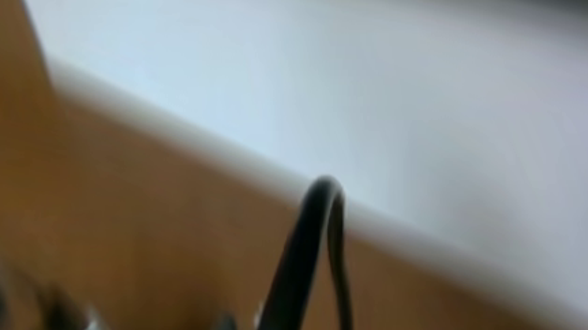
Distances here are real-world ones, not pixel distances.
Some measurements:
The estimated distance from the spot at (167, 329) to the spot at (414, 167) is 41.5 cm.
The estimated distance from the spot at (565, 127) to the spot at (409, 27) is 19.8 cm.
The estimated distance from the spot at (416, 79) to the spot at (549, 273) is 33.1 cm.
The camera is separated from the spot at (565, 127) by 51.6 cm.
